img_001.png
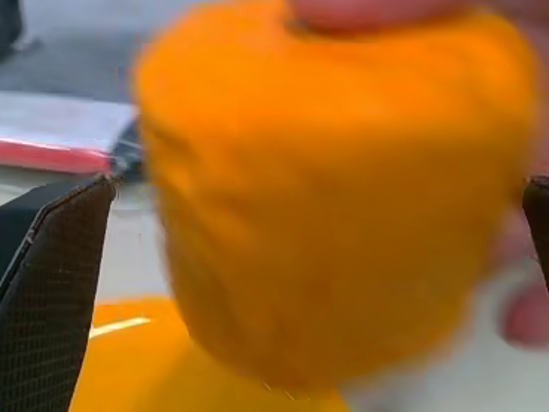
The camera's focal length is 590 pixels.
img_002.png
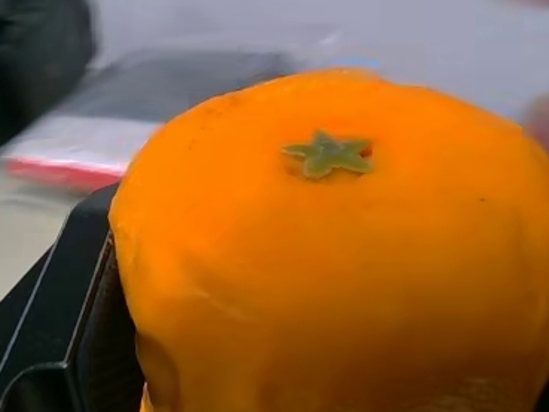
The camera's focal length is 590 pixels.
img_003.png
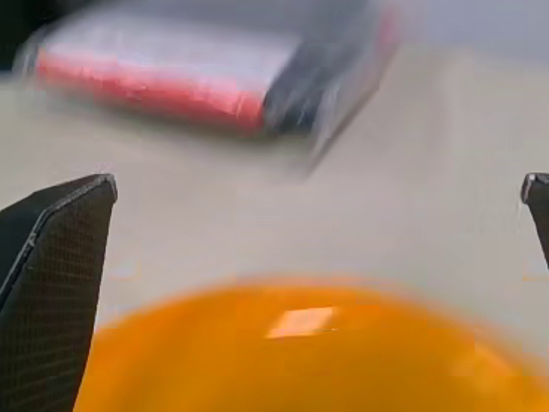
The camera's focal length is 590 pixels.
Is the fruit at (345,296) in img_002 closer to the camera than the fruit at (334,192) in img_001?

Yes.

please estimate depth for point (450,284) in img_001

10.0 cm.

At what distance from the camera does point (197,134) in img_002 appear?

6.8 cm.

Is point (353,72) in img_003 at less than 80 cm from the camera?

Yes.

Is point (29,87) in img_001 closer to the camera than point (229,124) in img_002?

No.

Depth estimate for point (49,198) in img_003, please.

7.9 cm.

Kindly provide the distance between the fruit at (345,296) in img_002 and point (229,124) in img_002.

2.5 cm.

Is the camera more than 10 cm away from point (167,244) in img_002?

No.

